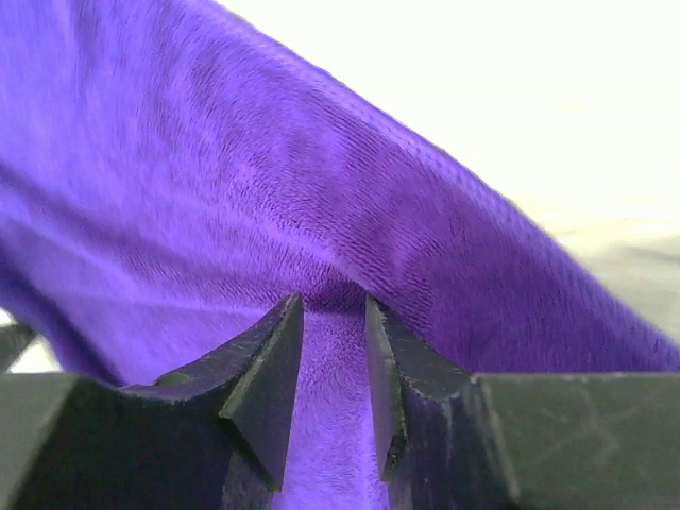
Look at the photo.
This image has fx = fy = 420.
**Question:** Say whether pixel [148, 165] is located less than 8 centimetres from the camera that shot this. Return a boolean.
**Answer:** false

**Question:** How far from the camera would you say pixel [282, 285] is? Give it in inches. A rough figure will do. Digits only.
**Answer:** 7

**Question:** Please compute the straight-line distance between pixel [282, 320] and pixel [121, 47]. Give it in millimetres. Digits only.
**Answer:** 140

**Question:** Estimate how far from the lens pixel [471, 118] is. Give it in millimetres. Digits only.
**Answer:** 116

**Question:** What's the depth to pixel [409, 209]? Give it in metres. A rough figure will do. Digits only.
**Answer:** 0.13

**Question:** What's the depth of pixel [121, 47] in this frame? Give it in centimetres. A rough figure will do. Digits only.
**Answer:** 17

